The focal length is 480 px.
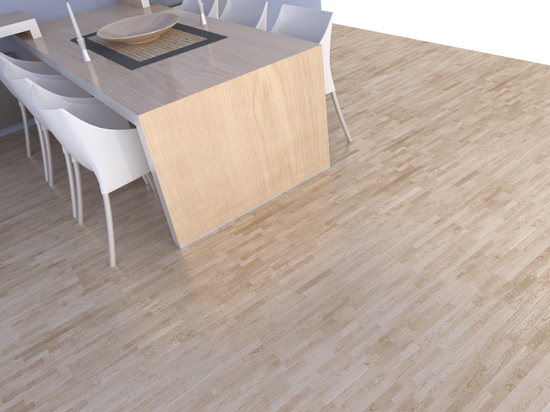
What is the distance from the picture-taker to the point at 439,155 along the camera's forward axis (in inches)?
108

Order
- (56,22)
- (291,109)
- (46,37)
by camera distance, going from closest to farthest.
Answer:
(291,109)
(46,37)
(56,22)

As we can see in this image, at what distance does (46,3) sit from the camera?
3.61 metres

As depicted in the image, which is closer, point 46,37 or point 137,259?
point 137,259

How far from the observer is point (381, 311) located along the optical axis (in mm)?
1869

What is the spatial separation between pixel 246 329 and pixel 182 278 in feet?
1.46

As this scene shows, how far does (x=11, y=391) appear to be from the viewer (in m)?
1.78

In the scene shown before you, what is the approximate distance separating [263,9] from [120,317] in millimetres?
2097

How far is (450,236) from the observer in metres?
2.17

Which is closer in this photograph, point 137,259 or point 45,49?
point 137,259

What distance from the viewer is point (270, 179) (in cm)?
252

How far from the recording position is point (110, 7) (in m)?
3.80

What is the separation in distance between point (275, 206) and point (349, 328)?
0.90 meters

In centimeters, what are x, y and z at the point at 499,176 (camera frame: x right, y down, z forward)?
(118, -16, 250)

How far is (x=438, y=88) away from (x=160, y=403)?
9.39ft

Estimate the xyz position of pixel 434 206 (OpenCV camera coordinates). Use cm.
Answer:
(79, 0, 236)

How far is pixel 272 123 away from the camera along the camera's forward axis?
7.79ft

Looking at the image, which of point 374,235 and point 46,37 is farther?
point 46,37

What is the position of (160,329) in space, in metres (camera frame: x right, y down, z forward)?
(-0.46, 0.50, 1.94)

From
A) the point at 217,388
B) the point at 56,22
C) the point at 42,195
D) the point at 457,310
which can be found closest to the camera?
the point at 217,388

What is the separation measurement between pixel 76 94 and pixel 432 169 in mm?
2141

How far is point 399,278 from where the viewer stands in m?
2.00

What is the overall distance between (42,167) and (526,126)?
314 centimetres
